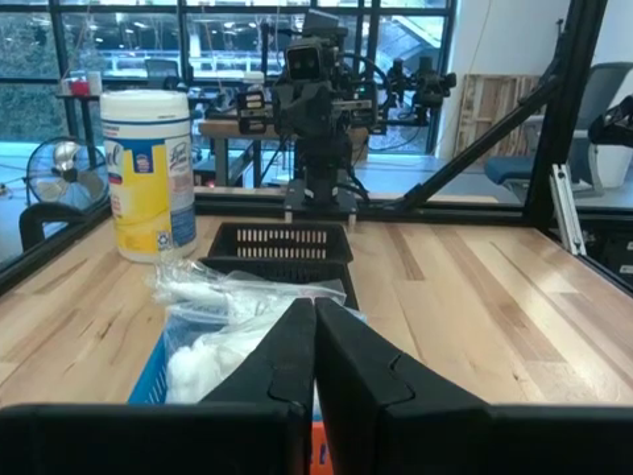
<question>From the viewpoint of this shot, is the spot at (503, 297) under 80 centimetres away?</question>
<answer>Yes</answer>
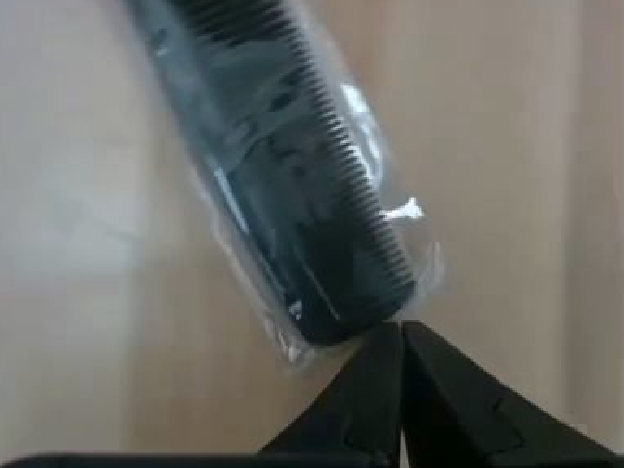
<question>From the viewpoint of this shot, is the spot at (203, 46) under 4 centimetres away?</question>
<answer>No</answer>
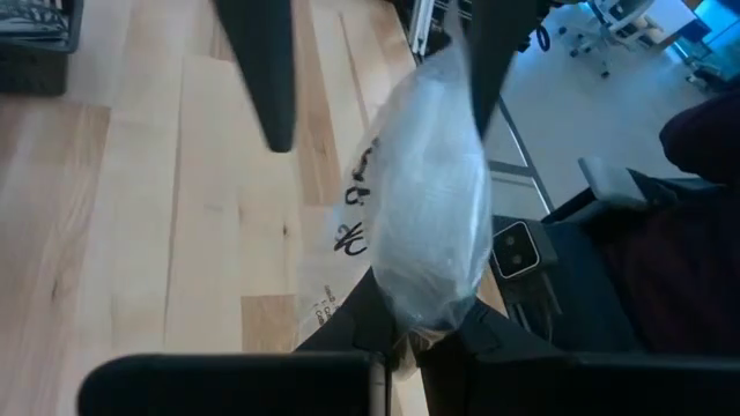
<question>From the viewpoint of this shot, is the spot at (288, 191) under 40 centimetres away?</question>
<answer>Yes</answer>
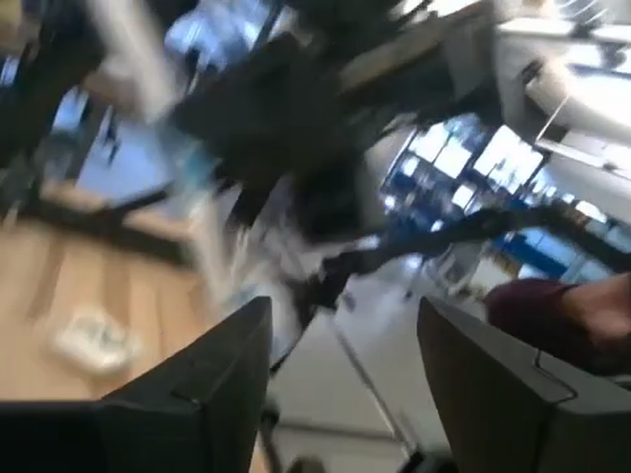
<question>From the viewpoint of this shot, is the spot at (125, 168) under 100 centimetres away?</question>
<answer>No</answer>
